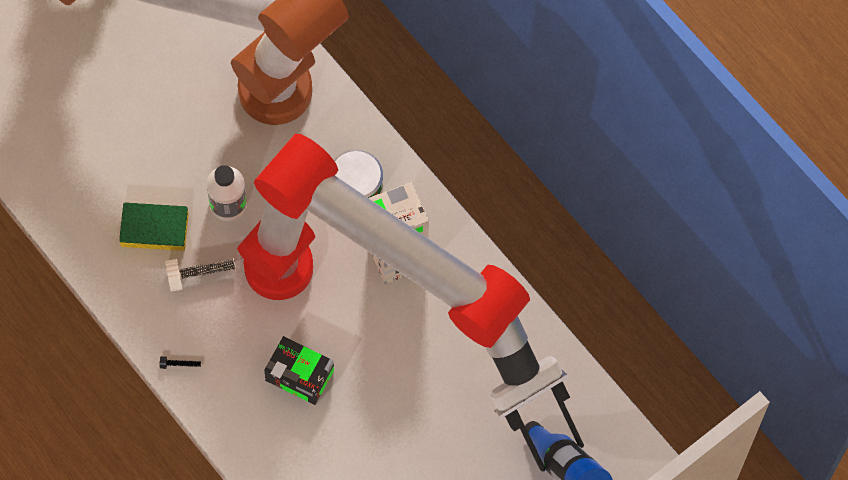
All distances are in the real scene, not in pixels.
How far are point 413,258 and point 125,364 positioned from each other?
1.121 m

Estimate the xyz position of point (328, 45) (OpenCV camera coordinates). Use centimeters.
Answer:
(-17.7, -36.0, 509.5)

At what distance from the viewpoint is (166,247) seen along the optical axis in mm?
4276

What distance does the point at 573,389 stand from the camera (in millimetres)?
4213

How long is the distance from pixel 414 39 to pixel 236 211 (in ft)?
3.040

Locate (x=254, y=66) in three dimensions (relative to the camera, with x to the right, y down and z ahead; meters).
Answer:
(-0.260, -0.267, 4.233)

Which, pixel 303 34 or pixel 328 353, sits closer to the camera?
pixel 303 34

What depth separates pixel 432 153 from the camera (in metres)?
5.019

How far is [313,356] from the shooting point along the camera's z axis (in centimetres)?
417.3

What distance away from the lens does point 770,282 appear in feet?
14.241

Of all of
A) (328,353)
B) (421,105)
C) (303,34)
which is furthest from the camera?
(421,105)

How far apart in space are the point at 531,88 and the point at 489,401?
2.398 ft

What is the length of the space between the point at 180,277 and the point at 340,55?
3.161ft

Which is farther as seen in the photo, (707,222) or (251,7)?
(707,222)

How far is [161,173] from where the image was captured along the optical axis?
4334mm

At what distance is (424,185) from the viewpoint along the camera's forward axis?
4333 millimetres

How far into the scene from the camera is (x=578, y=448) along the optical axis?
4.036m
